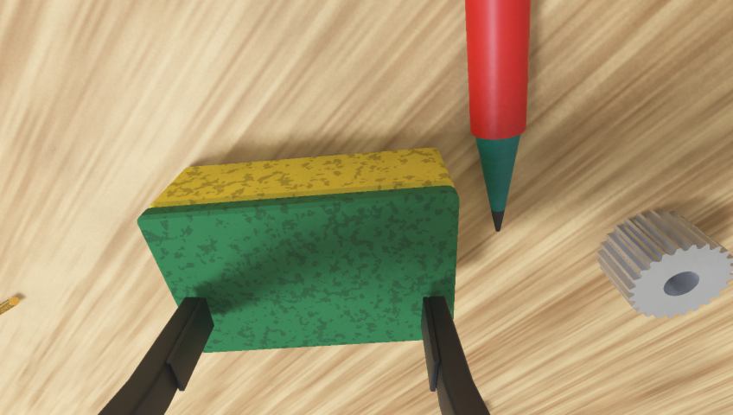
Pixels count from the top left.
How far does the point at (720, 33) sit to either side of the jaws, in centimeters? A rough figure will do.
right: 12
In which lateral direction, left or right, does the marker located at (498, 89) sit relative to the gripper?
right
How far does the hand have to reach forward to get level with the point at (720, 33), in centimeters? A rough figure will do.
4
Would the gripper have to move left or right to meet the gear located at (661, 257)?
right
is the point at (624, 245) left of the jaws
No.
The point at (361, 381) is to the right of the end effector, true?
Yes.
